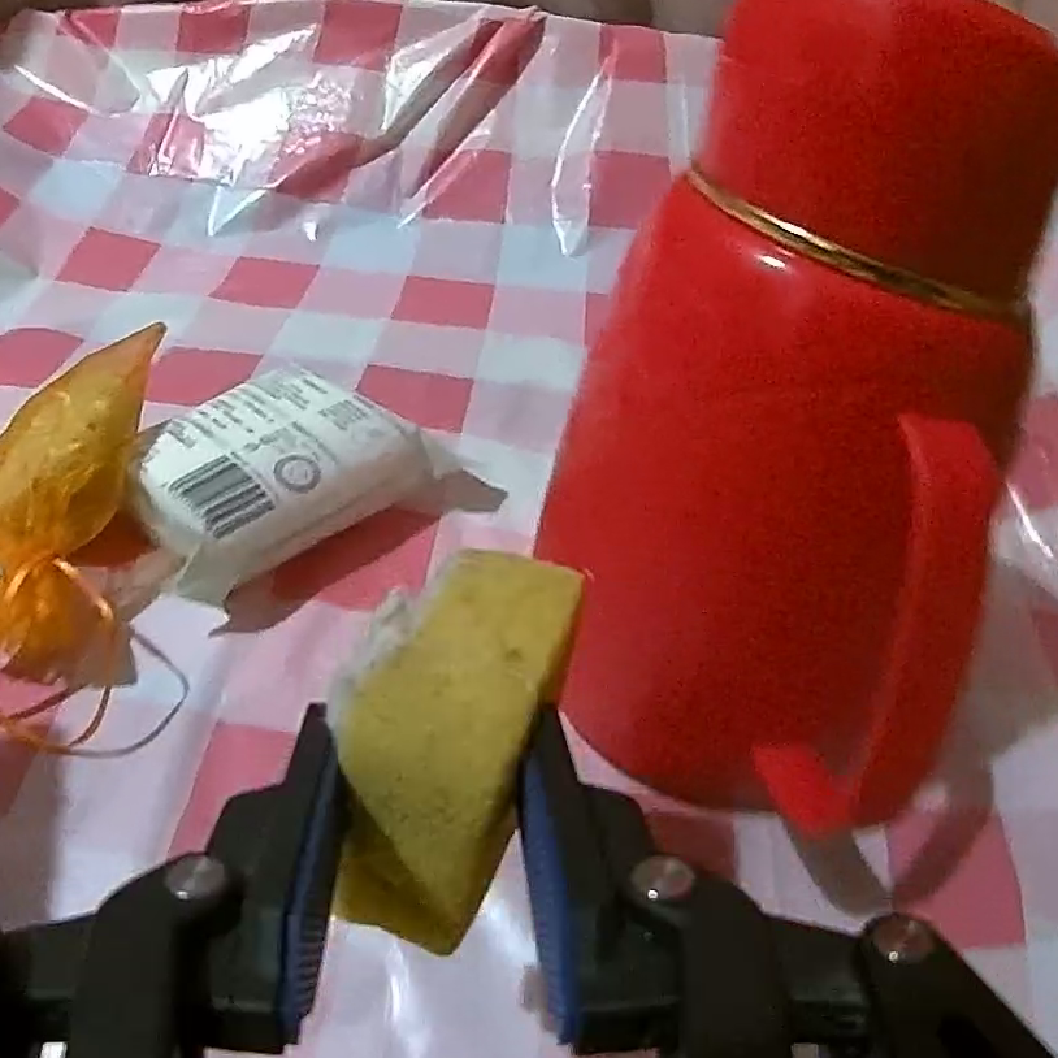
**In the picture, if the white wrapped pack slid a little to the right, would the sideways gap between the white wrapped pack and the yellow sponge widen?**
no

**If the white wrapped pack were nudged slightly to the right in the image, would the gap between it and the yellow sponge in the photo shrink?**
yes

**Suppose the wrist-camera picture is spun 180 degrees. Of the yellow sponge or the white wrapped pack, which ends up closer to the image's top?**
the yellow sponge

